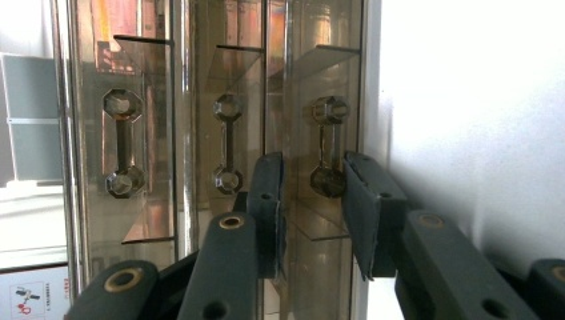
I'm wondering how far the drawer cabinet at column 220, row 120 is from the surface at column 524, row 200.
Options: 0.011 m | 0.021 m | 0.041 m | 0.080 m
0.080 m
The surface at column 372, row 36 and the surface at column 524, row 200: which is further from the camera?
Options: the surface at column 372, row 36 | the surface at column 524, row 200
the surface at column 372, row 36
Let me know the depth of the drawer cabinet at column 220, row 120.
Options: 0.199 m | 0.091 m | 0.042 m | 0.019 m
0.091 m
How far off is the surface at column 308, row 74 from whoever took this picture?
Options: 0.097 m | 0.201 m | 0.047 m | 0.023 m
0.097 m
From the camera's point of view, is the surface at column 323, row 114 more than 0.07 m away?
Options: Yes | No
Yes
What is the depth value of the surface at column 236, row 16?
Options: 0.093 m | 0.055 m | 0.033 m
0.093 m
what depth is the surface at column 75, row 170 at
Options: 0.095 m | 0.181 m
0.095 m
